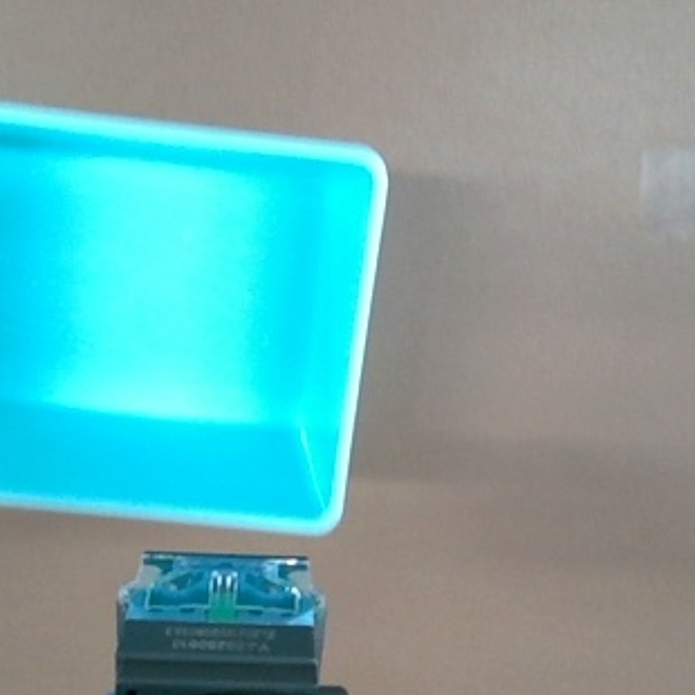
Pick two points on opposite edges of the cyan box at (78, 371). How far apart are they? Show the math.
Actual span ≈ 10.7 cm
Opposite edges: (62, 509), (110, 117)
Span in pixels = √((110 − 62)² + (509 − 117)²) = 395 px
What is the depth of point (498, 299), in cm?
30.6
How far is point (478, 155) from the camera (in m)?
0.290
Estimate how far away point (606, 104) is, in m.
0.287
